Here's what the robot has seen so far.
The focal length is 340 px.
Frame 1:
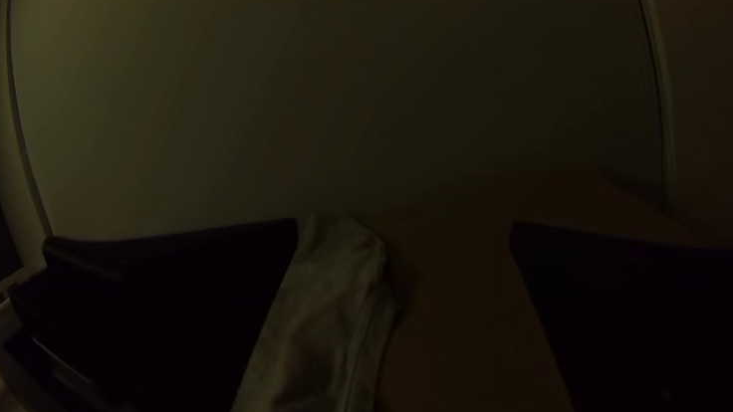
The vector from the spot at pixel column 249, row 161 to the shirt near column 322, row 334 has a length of 0.410 m.
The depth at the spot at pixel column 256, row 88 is 0.564 m.
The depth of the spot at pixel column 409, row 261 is 0.401 m.
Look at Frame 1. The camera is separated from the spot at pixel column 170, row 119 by 0.609 m.
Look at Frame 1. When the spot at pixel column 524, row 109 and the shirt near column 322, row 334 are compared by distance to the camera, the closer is the shirt near column 322, row 334.
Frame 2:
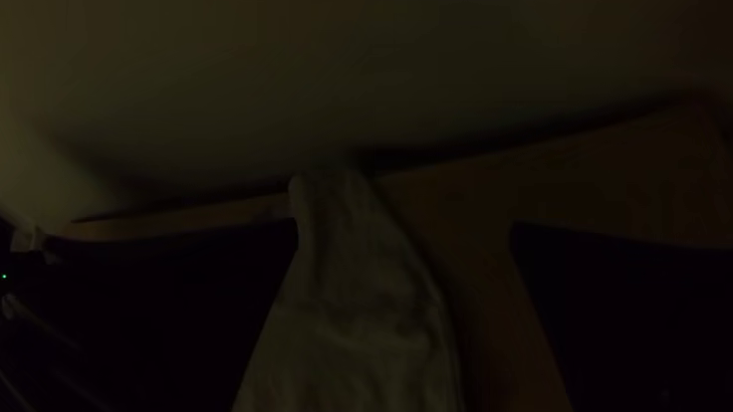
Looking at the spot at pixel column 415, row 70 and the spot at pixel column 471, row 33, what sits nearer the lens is the spot at pixel column 471, row 33.
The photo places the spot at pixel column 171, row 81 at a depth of 0.260 m.
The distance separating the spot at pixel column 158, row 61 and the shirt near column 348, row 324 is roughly 0.280 m.
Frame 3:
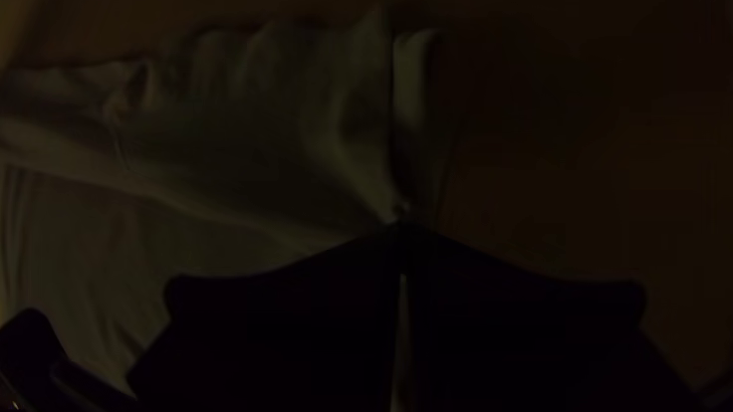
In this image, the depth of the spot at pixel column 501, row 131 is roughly 0.183 m.
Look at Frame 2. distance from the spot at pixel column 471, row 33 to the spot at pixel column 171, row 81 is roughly 0.262 m
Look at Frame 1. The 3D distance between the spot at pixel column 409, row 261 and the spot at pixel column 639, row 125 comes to 0.543 m.
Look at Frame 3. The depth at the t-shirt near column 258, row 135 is 0.166 m.
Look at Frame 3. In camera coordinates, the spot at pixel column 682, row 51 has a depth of 0.161 m.
